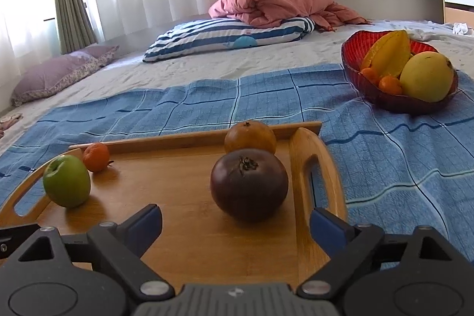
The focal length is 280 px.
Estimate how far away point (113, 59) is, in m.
1.563
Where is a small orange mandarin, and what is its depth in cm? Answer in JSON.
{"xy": [97, 157], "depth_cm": 32.8}
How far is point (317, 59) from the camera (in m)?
0.703
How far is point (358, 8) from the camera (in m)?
1.370
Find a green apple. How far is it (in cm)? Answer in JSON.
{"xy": [67, 181], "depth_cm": 25.3}
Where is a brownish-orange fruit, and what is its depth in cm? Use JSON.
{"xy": [250, 135], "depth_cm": 27.3}
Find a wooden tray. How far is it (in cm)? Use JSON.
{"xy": [187, 239], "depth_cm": 21.8}
